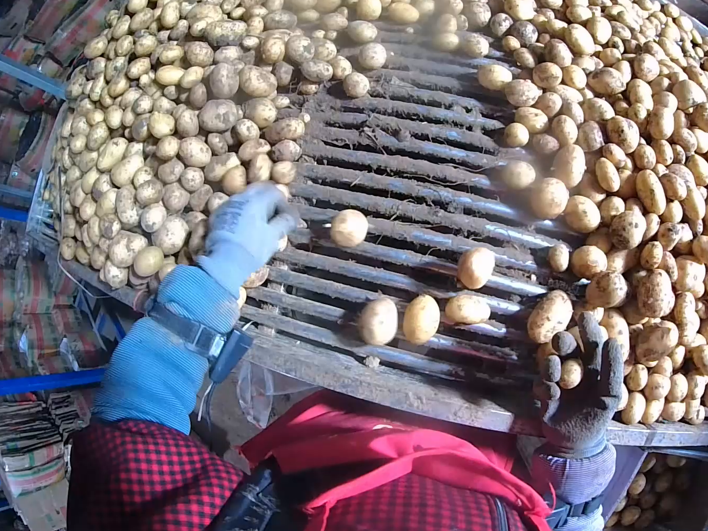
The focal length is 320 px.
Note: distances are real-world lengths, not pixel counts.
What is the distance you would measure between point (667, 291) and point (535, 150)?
261 mm

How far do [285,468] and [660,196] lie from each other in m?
0.522

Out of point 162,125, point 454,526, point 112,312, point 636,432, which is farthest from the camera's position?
point 112,312

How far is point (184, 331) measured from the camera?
28.6cm

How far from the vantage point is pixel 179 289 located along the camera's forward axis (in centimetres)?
29.4

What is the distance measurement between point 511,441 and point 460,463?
462 mm

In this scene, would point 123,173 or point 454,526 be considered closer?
point 454,526

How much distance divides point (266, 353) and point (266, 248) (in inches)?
4.93

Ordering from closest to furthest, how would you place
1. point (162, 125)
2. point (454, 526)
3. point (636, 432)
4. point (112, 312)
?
point (454, 526) → point (636, 432) → point (162, 125) → point (112, 312)

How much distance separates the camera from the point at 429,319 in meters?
0.355

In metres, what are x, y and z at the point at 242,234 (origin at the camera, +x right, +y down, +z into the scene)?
(-0.122, -0.035, 0.339)

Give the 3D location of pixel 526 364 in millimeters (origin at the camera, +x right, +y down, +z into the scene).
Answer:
(216, 124, 352)

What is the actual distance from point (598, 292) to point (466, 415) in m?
0.212

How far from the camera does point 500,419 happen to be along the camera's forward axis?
1.012ft

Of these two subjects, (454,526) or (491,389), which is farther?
(491,389)

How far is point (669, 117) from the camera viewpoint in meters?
0.239

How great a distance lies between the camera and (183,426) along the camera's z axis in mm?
273

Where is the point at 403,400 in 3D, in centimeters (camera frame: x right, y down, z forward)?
(5.4, 15.0, 33.3)

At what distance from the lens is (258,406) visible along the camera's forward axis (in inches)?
32.35

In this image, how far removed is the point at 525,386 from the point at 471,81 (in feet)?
1.449

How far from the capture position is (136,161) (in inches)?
15.83

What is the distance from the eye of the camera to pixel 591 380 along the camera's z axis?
26.2cm

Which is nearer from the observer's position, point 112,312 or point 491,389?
point 491,389
